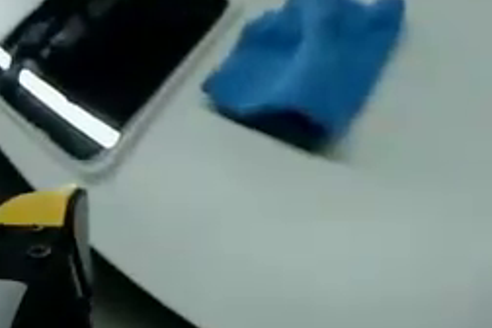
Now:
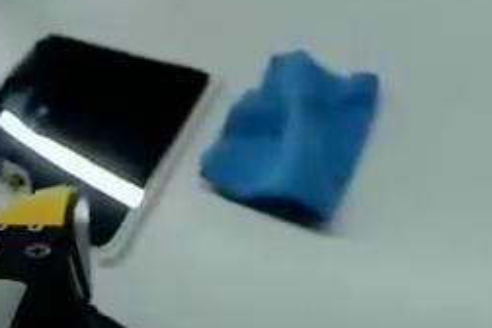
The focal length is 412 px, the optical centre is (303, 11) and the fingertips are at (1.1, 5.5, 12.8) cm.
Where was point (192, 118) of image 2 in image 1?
[204, 40]
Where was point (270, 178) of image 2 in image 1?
[277, 92]
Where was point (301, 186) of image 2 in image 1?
[309, 100]
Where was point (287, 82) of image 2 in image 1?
[309, 5]
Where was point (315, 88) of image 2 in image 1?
[337, 10]
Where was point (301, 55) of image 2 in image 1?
out of view
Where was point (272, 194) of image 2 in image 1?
[277, 108]
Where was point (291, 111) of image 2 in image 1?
[309, 30]
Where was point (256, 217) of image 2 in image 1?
[257, 138]
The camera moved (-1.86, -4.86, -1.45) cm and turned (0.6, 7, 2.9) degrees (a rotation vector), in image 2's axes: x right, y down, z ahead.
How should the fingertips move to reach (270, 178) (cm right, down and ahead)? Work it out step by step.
Same point in image 1: (277, 92)
Lens distortion: too large to triangulate
Depth by eye: about 21.5 cm
Right of the camera: about -1.9 cm
Down from the camera: about 9.3 cm
From the fingertips = (right, down, depth) - fingertips = (-1.9, 9.3, 21.5) - (1.1, 5.5, 12.8) = (-3.0, 3.8, 8.7) cm
Between the fingers? no
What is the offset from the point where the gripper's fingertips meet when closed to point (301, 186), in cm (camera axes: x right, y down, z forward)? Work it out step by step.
Same point in image 1: (309, 100)
Lens distortion: too large to triangulate
Depth by eye: about 20.5 cm
Right of the camera: about -0.1 cm
Down from the camera: about 9.3 cm
From the fingertips = (right, down, depth) - fingertips = (-0.1, 9.3, 20.5) - (1.1, 5.5, 12.8) = (-1.2, 3.8, 7.7) cm
Between the fingers? no
